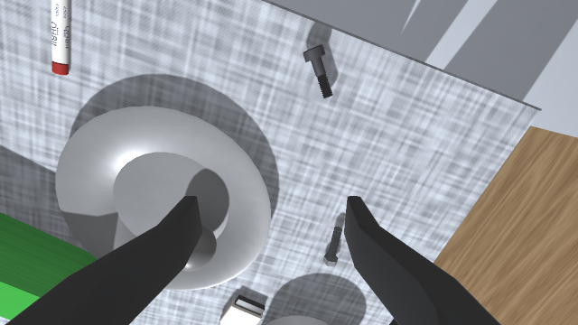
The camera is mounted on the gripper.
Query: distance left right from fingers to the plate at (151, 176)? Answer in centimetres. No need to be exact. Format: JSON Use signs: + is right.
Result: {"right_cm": -11}
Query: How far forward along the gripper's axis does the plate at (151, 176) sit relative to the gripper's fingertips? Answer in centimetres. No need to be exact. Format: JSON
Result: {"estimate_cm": 9}
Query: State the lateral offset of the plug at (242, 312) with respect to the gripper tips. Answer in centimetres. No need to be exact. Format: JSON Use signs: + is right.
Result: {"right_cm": -4}
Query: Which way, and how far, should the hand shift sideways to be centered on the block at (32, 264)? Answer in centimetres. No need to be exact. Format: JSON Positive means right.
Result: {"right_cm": -22}
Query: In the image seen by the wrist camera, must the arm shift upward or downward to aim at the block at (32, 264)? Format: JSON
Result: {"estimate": "down"}
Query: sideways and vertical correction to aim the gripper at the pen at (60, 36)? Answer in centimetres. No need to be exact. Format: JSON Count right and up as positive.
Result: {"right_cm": -15, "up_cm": 9}
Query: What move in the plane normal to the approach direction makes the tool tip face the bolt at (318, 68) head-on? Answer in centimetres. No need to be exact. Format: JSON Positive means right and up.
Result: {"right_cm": 3, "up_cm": 7}
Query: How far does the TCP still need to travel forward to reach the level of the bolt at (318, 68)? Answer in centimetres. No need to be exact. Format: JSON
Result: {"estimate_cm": 8}
